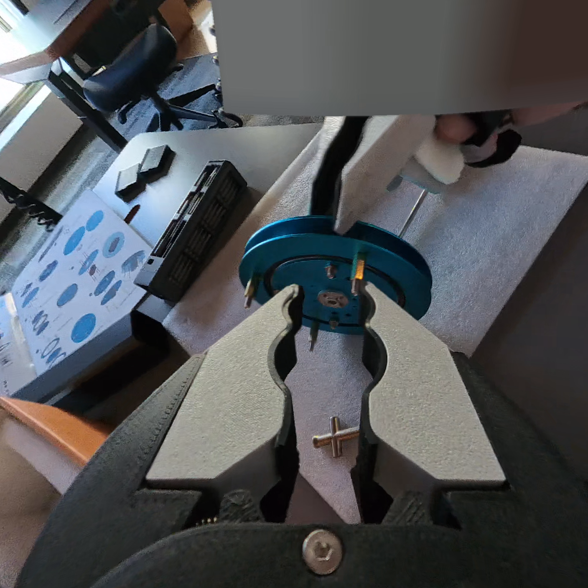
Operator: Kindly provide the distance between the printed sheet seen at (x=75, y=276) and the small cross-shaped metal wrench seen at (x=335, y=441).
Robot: about 45.8 centimetres
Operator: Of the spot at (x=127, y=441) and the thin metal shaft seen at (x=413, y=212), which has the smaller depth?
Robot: the spot at (x=127, y=441)
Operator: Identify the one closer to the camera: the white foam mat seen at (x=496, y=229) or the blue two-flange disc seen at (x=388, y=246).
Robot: the blue two-flange disc
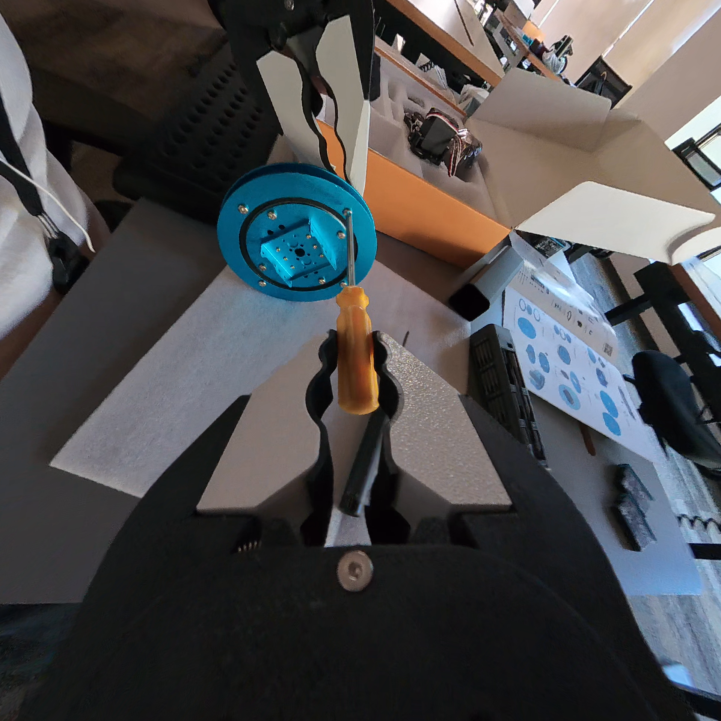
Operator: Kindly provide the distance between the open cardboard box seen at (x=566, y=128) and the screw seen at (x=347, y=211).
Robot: about 66.4 centimetres
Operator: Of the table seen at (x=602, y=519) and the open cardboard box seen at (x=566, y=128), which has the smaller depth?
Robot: the table
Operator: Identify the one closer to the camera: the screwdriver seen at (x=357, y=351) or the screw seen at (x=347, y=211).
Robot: the screwdriver
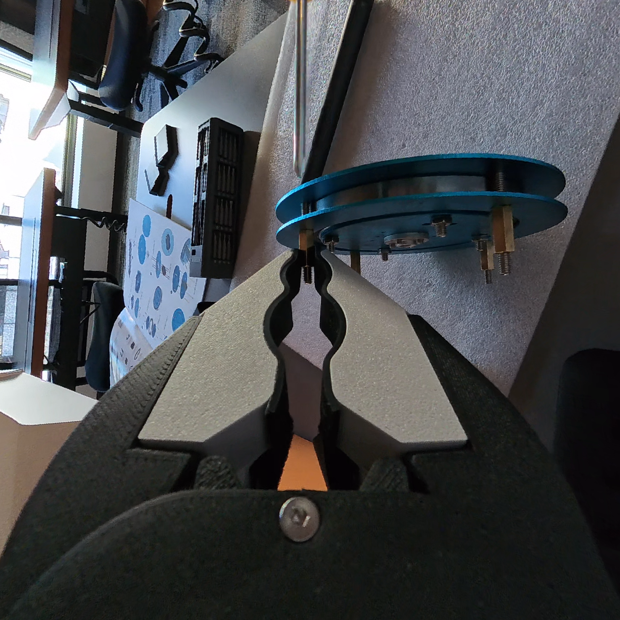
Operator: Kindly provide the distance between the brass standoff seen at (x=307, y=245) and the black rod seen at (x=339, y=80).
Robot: about 19.0 centimetres
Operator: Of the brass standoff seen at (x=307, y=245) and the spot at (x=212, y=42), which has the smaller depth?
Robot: the brass standoff seen at (x=307, y=245)
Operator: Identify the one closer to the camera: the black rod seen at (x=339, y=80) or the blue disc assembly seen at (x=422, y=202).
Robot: the blue disc assembly
